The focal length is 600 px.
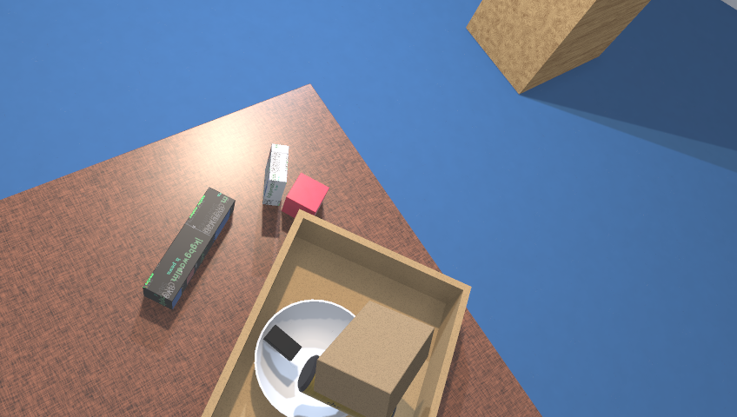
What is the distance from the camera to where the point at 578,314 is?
2194mm

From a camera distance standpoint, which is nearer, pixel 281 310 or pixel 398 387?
pixel 398 387

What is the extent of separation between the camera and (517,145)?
8.104 ft

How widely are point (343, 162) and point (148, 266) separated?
1.244 ft

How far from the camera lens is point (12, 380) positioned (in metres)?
0.797

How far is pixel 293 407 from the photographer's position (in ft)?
2.820

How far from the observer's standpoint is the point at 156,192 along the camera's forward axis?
38.06 inches

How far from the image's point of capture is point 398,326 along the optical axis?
2.774ft

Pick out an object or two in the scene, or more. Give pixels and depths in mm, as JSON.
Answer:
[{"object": "block", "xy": [282, 342], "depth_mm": 866}, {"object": "cube", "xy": [304, 196], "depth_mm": 976}]

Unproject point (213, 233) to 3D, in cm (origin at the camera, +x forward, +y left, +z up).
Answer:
(92.0, 23.6, -3.8)

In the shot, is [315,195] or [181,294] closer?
[181,294]

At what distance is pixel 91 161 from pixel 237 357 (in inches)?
54.18

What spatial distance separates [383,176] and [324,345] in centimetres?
134.3

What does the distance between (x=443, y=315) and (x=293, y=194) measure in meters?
0.319

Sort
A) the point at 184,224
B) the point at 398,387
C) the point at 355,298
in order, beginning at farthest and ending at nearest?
the point at 355,298 > the point at 184,224 > the point at 398,387

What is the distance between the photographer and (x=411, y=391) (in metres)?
0.936

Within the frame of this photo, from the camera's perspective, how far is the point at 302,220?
3.089ft

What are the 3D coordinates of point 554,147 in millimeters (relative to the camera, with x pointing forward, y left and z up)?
(2523, -779, 256)
